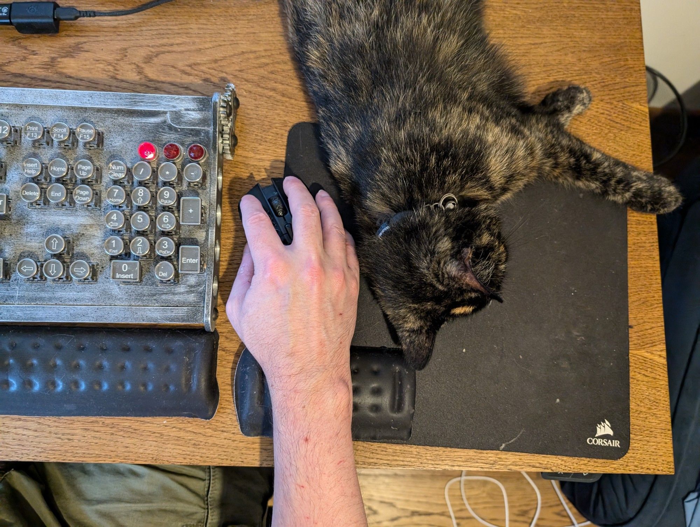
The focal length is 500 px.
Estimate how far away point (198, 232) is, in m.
0.36
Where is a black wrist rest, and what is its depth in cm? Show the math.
Pixel: (368, 395)
Edges: (233, 396), (414, 395)
Size in the image = √((414 − 233)² + (396 − 395)²) = 181 px
Actual size ≈ 13.8 cm
Depth = focal length × actual size ÷ size in the image = 500 × 13.8 ÷ 181 = 38.1 cm
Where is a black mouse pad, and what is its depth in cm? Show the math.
Pixel: (525, 335)
Edges: (304, 122), (626, 450)
Size in the image = √((626 − 304)² + (450 − 122)²) = 460 px
Actual size ≈ 37.9 cm
Depth = focal length × actual size ÷ size in the image = 500 × 37.9 ÷ 460 = 41.2 cm
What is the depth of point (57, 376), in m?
0.35
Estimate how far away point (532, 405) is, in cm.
40.3
